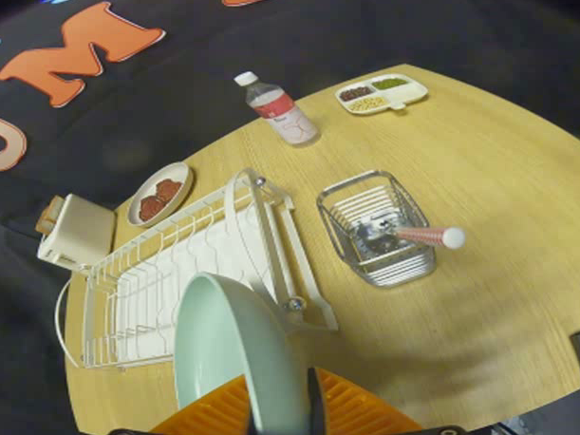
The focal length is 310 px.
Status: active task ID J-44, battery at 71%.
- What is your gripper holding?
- A pale green bowl or plate
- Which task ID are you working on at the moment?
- I'm working on task J-44.
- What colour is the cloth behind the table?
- The cloth behind the table is black.
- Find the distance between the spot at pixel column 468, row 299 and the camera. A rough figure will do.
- 27 cm
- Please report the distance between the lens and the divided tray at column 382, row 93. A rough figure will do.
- 50 cm
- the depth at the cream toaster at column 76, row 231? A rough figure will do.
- 58 cm
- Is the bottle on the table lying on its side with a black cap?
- No, the bottle is standing upright and its cap is white.
